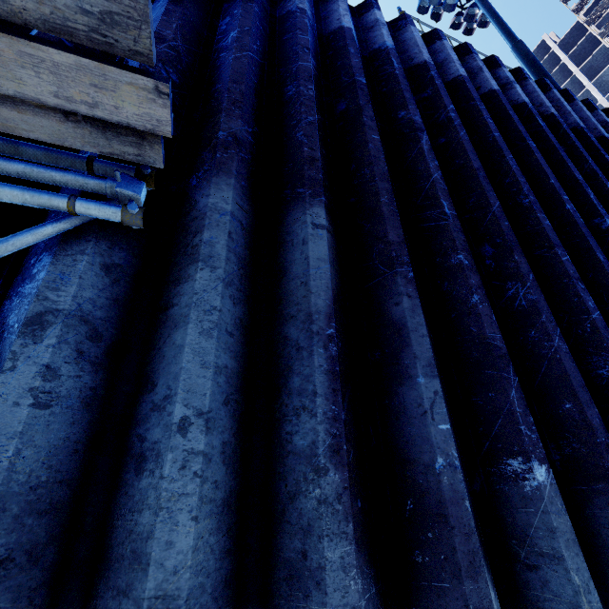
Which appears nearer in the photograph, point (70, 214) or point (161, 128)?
point (161, 128)

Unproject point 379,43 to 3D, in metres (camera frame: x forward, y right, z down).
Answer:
(3.30, 0.81, -2.83)

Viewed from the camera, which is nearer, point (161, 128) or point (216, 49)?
point (161, 128)

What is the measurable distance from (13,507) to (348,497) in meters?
0.96

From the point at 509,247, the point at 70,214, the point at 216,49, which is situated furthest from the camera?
the point at 216,49

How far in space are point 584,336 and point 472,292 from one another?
3.12 ft

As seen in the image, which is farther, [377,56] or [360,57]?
[377,56]

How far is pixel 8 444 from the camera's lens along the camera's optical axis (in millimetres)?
838

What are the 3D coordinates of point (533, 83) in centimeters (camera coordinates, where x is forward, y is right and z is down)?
(435, 327, -316)

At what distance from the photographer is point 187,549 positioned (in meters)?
0.85

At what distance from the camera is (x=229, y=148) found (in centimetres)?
169

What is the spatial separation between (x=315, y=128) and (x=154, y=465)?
2.08 metres

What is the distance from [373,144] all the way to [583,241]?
1.99 meters

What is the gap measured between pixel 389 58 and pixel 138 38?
10.4 ft

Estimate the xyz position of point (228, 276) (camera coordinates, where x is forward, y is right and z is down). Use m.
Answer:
(1.33, -0.33, -0.12)

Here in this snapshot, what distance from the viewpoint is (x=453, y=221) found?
6.72 ft

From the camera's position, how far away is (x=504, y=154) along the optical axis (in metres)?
2.85

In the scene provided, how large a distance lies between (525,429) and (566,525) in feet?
1.22

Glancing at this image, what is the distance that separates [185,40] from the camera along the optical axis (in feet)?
7.09

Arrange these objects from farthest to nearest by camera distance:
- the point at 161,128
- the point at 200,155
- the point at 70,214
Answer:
1. the point at 200,155
2. the point at 70,214
3. the point at 161,128

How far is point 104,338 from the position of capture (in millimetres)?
1130

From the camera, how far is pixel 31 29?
1844 millimetres

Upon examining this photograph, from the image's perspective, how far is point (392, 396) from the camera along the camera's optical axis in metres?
1.38
